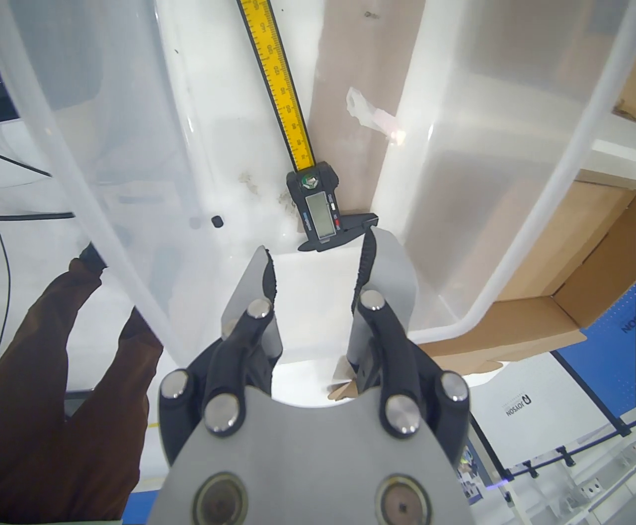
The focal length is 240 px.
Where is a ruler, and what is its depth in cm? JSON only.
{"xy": [257, 13], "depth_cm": 11.2}
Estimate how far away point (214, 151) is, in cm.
15.6
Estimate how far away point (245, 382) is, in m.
0.067
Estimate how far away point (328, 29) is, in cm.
12.6
